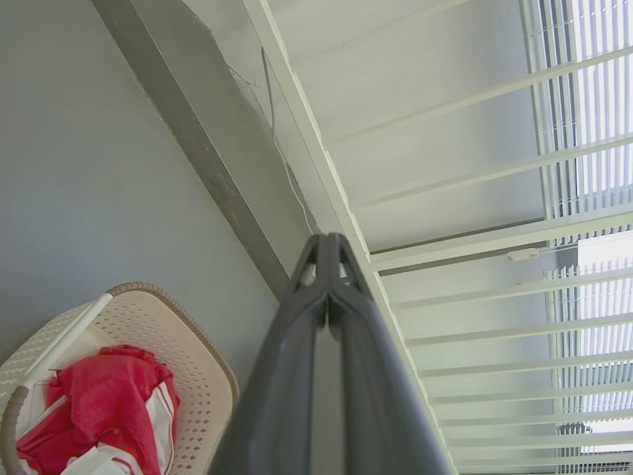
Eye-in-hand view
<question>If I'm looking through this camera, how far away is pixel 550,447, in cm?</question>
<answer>About 125 cm from the camera.</answer>
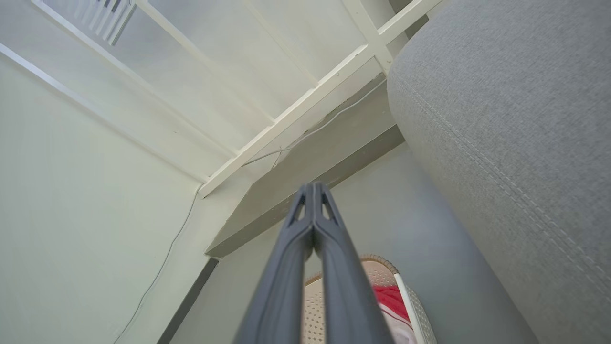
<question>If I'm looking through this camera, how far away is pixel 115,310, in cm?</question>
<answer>About 82 cm from the camera.</answer>
